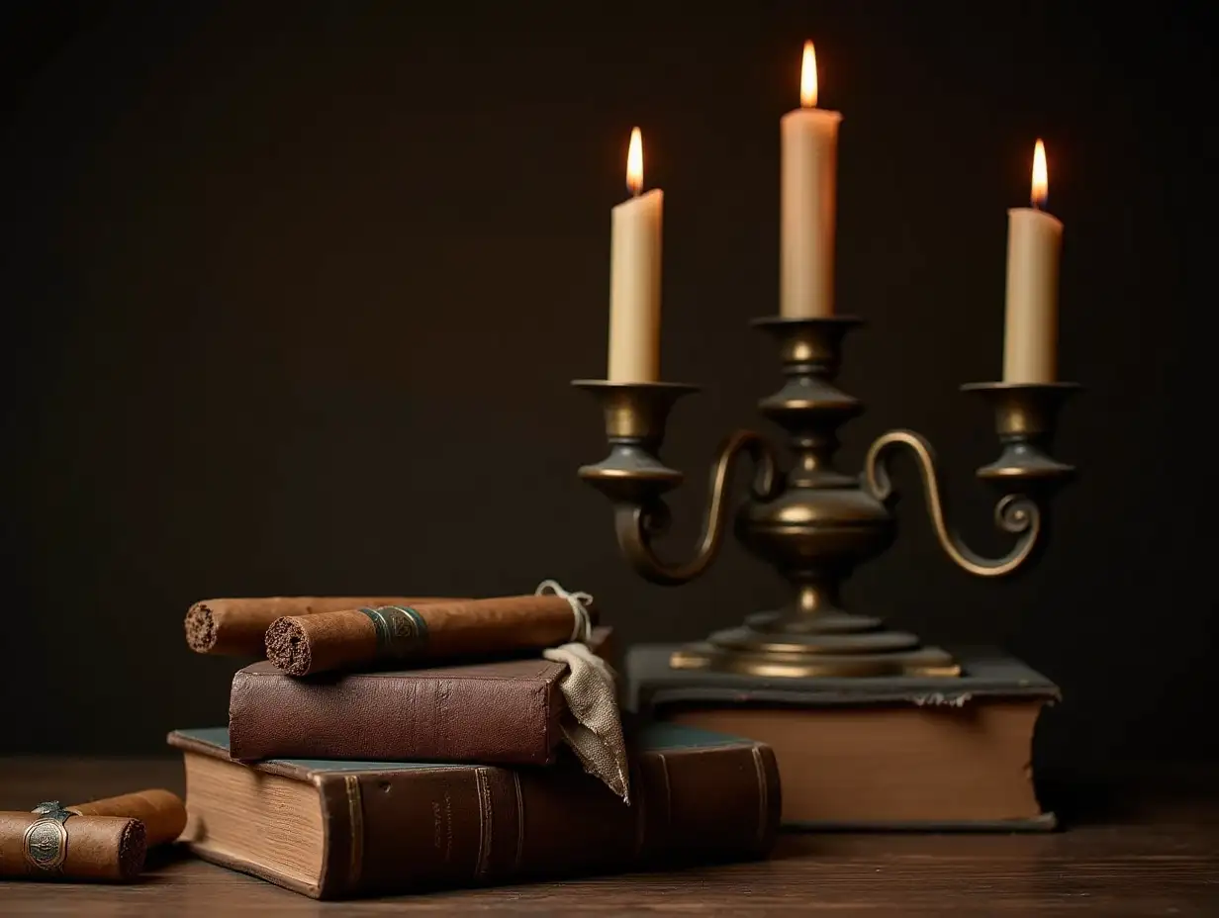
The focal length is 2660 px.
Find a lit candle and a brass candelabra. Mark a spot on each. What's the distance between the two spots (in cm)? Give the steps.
Lit candle: at (808, 203), depth ≈ 119.9 cm
Brass candelabra: at (818, 506), depth ≈ 118.8 cm
Gap across the image ≈ 13.7 cm
Depth gap = 119.9 − 118.8 = 1.1 cm
Total distance = √(gap across the image² + depth gap²) = √(13.7² + 1.1²) = 13.7 cm
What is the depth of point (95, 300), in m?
1.449
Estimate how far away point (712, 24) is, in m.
1.446
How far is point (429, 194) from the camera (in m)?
1.454
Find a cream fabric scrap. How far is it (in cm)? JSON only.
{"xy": [593, 716], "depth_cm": 104.4}
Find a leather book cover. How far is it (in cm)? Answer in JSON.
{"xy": [476, 817], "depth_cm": 102.4}
